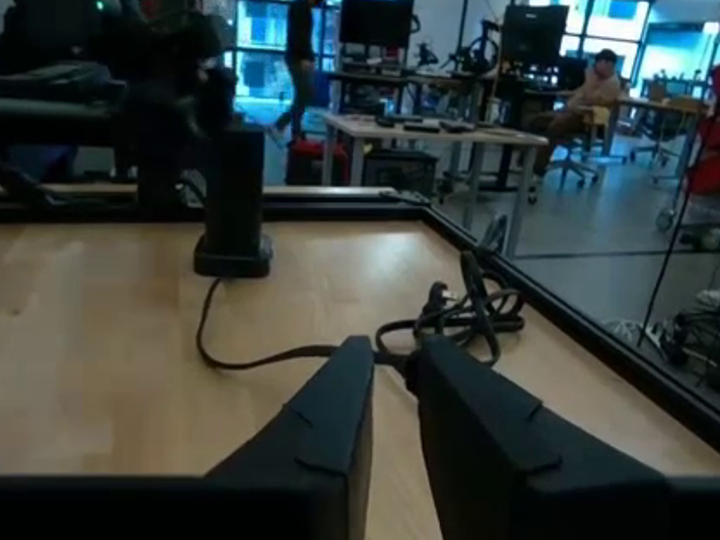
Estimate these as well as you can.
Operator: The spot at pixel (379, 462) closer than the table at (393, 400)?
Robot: yep
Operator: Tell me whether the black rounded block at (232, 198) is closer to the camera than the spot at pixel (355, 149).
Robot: yep
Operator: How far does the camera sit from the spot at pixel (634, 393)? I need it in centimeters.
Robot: It's about 45.6 cm away.
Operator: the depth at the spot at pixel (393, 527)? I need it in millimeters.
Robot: 300 mm or so.
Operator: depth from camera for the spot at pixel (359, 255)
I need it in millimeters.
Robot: 673 mm.
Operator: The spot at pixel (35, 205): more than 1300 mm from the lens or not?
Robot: nope
